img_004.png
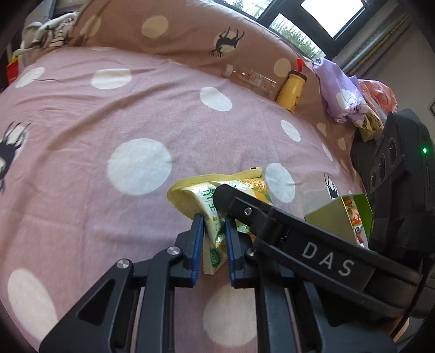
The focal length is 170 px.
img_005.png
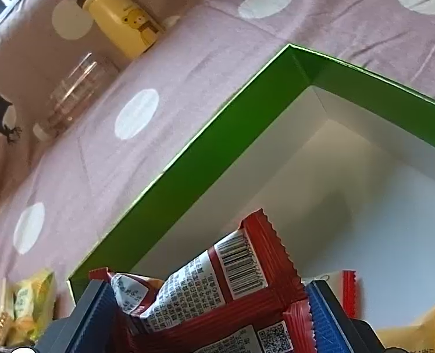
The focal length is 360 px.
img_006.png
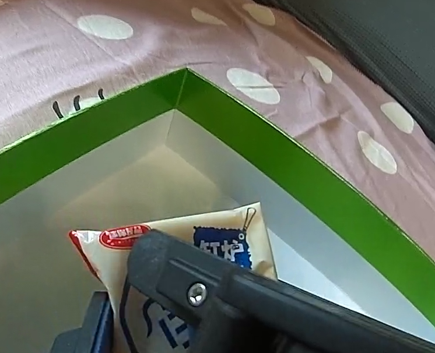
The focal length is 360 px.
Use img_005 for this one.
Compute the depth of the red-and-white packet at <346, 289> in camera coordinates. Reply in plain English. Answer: Estimated at 17.3 cm.
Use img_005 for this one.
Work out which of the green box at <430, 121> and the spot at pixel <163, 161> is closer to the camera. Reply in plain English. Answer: Closer: the green box at <430, 121>
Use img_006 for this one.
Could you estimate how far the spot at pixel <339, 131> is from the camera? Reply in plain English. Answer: About 41.4 cm from the camera.
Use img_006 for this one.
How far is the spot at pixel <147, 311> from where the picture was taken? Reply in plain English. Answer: I'd estimate 10.3 cm.
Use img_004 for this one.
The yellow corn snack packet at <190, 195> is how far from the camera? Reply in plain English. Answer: 10.8 cm or so.
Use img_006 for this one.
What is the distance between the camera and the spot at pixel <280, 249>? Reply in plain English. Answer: 24.4 cm, roughly.
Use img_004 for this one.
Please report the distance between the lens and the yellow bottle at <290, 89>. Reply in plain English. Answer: Roughly 43.5 cm from the viewpoint.
